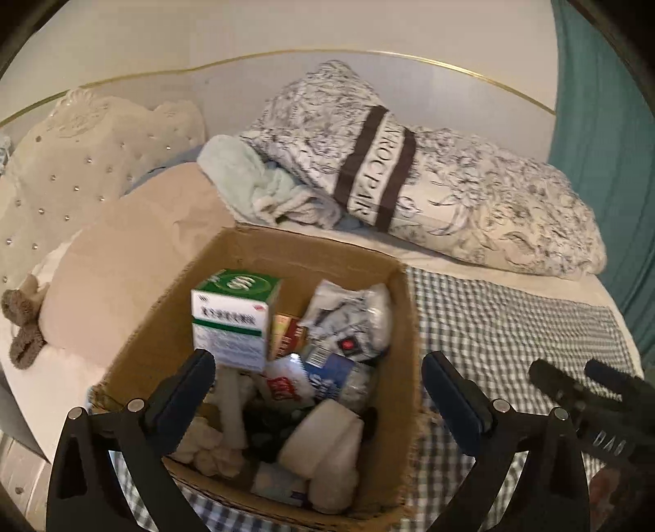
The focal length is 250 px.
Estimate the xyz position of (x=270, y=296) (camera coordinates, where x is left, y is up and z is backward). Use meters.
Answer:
(0.044, -0.015, -0.229)

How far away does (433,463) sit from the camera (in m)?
0.22

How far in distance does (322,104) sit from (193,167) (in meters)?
0.39

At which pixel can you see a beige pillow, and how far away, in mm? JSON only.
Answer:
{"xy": [123, 262], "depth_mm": 316}

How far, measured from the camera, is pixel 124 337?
25.4cm

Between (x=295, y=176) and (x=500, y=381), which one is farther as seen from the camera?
(x=295, y=176)

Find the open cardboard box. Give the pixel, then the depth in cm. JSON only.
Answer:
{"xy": [405, 327], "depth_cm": 21.7}

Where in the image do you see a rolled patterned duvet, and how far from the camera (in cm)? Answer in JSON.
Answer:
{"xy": [450, 197], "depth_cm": 45.1}

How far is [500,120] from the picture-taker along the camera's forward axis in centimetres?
78.7

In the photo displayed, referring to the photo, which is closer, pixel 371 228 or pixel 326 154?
pixel 326 154

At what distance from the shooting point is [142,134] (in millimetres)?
813

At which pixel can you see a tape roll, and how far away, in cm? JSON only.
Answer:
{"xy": [324, 442], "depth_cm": 16.2}

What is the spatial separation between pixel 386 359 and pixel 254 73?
1439 mm

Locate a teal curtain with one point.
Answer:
(606,143)

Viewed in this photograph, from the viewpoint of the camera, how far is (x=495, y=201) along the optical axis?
1.511ft

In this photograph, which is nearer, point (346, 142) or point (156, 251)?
point (156, 251)

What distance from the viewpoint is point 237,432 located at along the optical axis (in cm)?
20.8

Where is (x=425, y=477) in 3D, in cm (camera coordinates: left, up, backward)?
(-12.3, -22.7, -20.4)

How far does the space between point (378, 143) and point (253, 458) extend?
0.56 m

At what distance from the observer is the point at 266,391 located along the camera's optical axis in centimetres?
25.7

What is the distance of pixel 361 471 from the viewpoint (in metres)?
0.18

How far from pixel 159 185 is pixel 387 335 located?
1.884ft
